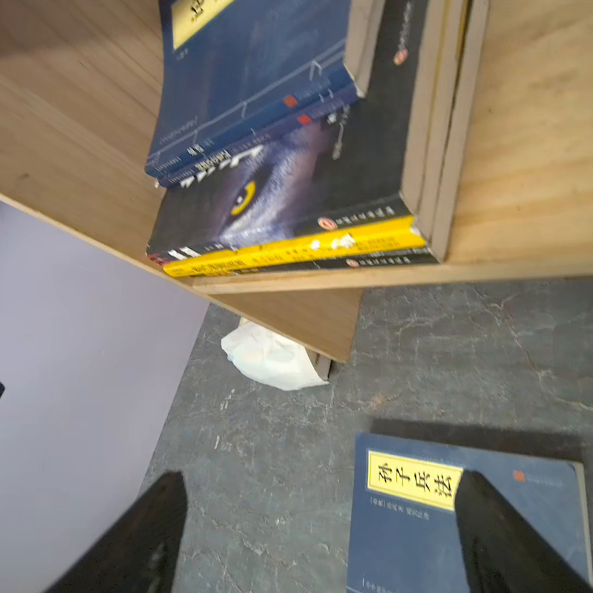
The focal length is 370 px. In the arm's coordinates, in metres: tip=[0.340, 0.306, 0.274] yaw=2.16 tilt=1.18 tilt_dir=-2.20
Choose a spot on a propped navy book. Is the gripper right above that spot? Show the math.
Propped navy book: at (406, 572)
Spot straight below the gripper: (544, 520)
Gap right in the image ≈ -0.116 m
Gap up in the image ≈ -0.030 m
Image right, in the arm's axes = (cos(yaw), sin(yaw)) = (cos(2.16), sin(2.16)) = (-0.556, 0.831)
Image up, in the arm's axes = (-sin(yaw), cos(yaw)) = (-0.831, -0.556)
Move = gap right · image right + gap up · image up = -0.116 · (-0.556, 0.831) + (-0.030) · (-0.831, -0.556) = (0.089, -0.080) m
New position = tip + move = (0.340, 0.306) + (0.089, -0.080) = (0.429, 0.226) m
Distance to move = √(0.089² + (-0.080)²) = 0.120 m
Lined up (within 0.02 m)? 0.120 ≥ 0.02, so no
